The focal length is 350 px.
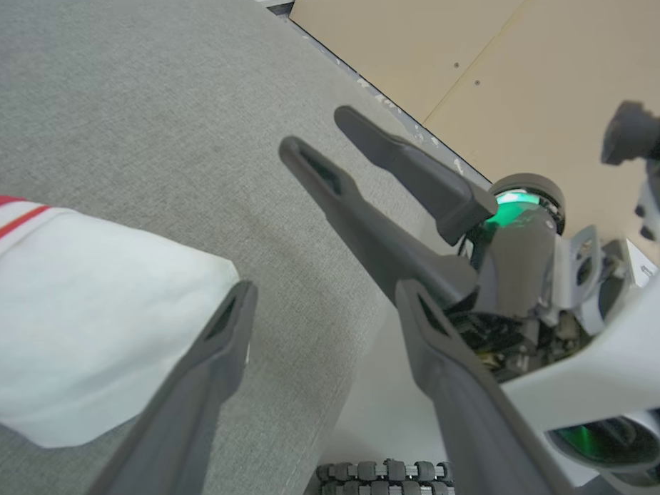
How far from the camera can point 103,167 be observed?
181 millimetres

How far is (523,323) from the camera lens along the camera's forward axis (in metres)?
0.119

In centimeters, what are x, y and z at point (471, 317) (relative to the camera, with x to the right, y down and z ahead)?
(4.6, 2.3, 11.7)

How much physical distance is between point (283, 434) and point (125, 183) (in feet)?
0.511

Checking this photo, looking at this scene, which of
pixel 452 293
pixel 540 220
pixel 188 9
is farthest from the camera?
pixel 188 9

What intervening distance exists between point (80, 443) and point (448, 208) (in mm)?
173

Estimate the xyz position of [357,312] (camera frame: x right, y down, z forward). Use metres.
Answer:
(0.018, 0.043, 0.236)

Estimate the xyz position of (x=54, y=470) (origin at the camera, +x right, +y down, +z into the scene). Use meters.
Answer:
(-0.099, 0.080, 0.119)

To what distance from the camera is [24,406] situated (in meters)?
0.106

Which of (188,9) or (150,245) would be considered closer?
(150,245)

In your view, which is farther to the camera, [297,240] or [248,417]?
[297,240]

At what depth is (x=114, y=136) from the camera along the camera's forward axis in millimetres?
195

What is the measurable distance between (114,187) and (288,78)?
226mm

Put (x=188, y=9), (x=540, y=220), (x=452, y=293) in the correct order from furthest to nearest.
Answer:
(x=188, y=9) > (x=540, y=220) > (x=452, y=293)

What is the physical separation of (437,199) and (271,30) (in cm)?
34.3

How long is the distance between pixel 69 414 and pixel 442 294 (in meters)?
0.134

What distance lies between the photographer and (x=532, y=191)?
0.175 meters

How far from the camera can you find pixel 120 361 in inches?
4.86

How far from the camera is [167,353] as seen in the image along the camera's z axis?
0.142m

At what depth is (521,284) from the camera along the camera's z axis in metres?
0.125

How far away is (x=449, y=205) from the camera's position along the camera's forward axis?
5.98 inches

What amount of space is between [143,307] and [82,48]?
20.3 cm
